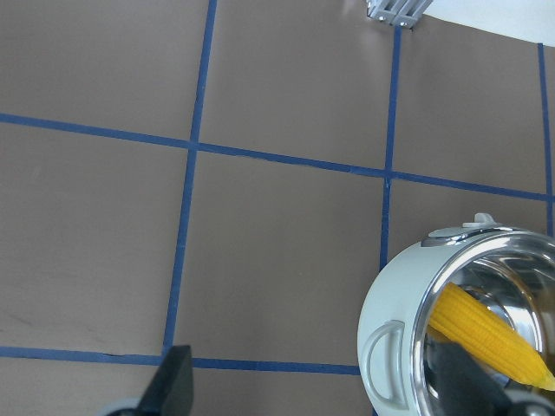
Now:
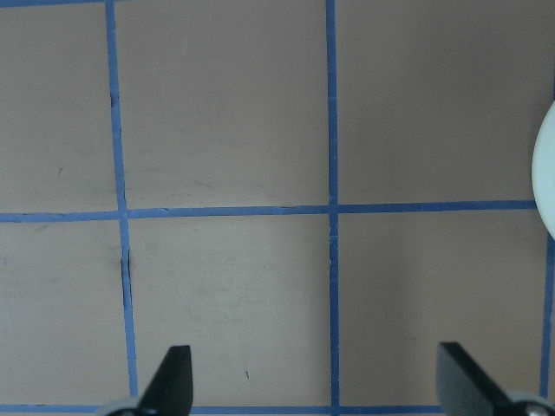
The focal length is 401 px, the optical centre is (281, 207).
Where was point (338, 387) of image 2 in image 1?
out of view
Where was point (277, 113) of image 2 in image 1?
[121, 254]
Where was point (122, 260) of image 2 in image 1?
out of view
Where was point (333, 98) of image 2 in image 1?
[182, 246]
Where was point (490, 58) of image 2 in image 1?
[328, 230]
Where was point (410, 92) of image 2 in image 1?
[256, 250]
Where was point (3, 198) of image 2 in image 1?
out of view
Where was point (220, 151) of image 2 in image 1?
[50, 285]
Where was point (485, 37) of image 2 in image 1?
[324, 212]
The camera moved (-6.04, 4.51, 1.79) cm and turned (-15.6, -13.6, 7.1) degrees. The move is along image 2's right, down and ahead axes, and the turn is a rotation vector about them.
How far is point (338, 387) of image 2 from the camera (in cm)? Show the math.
Same point in image 1: out of view, so can't triangulate
Depth ≈ 46.7 cm
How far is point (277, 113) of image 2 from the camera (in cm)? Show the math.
Same point in image 1: (121, 254)
Lens distortion: small
With the camera's turn undone = (121, 254) rotated by (15.6, 13.6, -7.1) degrees = (224, 157)
Parallax in x = 224 - 277 = -53 px
Pixels from centre = 224 - 281 = -57 px
Depth = (focal length × move right - pixels from centre × move ahead) / parallax = (401 × (-6.04) - (-57) × 1.79) / (-53) = (-2422.04 - (-102.03)) / (-53) = -2320.01 / (-53) = 43.8 cm
